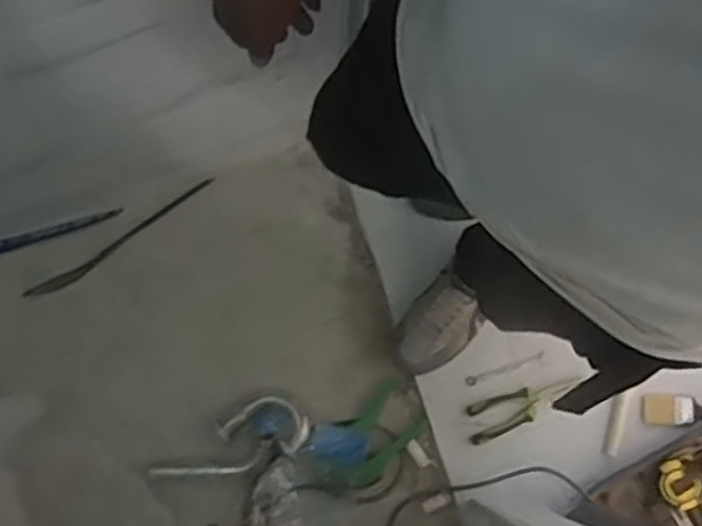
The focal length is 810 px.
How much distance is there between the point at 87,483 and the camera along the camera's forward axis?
126.7 centimetres

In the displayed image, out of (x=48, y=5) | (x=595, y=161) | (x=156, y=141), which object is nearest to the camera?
(x=595, y=161)

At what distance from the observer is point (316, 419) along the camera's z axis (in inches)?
53.50

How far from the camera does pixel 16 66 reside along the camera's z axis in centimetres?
87.5

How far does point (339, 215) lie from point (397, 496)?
47.6cm

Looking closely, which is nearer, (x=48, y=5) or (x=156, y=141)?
(x=48, y=5)

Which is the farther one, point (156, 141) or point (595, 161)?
point (156, 141)

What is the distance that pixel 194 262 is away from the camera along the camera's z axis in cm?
136.9

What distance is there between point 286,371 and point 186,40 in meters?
0.629

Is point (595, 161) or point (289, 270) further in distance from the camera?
point (289, 270)

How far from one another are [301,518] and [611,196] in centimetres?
107.4

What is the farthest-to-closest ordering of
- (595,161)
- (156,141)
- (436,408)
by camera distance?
(436,408) > (156,141) > (595,161)

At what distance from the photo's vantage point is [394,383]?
4.474 ft

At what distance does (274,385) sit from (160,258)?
0.289 m

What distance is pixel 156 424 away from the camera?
4.295 ft

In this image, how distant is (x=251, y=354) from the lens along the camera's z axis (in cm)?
136.3

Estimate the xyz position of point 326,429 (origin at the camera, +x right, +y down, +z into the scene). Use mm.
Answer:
(-39, 269, 1310)

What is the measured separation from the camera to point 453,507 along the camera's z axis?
128.5 cm

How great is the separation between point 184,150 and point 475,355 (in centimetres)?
57.6

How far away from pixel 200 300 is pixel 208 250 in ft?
0.282

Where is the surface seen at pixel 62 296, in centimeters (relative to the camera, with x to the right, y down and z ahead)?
(-48.5, 5.5, 136.4)

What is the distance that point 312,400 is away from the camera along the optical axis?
1.365m

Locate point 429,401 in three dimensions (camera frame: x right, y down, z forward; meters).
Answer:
(0.128, 0.227, 1.322)
